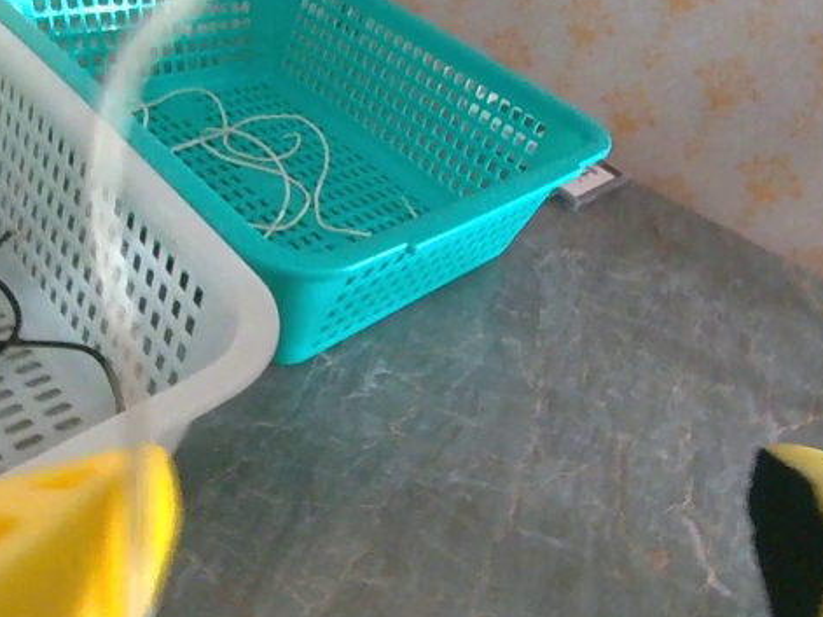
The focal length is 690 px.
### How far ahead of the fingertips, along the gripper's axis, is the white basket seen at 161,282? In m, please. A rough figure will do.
0.17 m

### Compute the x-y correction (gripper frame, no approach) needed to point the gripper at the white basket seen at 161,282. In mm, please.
Left by 119 mm and down by 66 mm

